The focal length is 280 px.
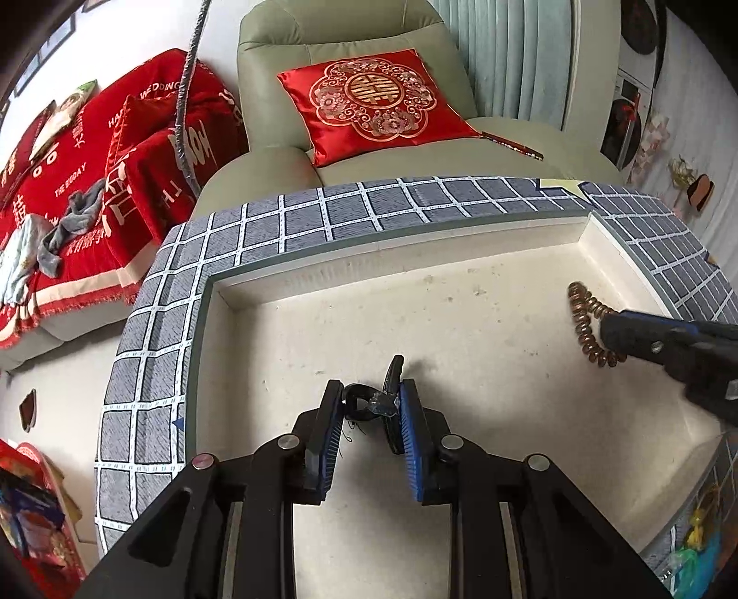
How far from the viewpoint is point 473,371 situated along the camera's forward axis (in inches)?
5.40

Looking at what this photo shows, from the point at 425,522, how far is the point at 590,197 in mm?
374

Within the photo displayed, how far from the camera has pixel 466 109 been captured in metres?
0.750

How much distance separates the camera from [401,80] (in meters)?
0.542

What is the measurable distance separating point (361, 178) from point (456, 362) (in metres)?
0.455

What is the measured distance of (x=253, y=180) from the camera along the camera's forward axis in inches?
16.53

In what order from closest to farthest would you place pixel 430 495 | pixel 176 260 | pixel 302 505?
pixel 430 495 < pixel 302 505 < pixel 176 260

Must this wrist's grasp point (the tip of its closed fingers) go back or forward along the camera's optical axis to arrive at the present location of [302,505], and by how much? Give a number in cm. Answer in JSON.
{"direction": "back", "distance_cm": 2.7}

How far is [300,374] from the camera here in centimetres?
14.3

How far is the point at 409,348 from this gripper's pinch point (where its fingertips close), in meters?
0.032

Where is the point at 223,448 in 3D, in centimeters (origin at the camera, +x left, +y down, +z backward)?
(7.2, 6.5, -11.4)

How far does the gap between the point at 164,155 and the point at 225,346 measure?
25.43 inches

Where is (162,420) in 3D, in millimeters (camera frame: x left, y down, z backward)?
(130, 65, -132)

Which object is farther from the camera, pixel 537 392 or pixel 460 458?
pixel 537 392

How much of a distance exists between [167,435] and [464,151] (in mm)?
652

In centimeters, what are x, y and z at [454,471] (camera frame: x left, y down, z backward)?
(-2.3, 4.4, -6.9)

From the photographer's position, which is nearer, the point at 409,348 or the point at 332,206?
the point at 409,348

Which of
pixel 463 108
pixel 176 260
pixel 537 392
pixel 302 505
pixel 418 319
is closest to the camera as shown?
pixel 302 505

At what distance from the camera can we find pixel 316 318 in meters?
0.164

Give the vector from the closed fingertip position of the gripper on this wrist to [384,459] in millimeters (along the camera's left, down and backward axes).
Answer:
(-6, 29, 16)

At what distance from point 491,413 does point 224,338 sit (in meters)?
0.150

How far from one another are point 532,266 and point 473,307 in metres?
0.066

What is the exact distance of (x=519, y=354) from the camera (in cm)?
14.0

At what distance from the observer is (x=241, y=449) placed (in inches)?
4.69

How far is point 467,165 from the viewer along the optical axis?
472 mm

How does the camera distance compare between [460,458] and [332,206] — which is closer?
[460,458]

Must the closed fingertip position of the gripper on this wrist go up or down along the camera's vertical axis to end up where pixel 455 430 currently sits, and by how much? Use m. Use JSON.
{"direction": "down", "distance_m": 0.019}
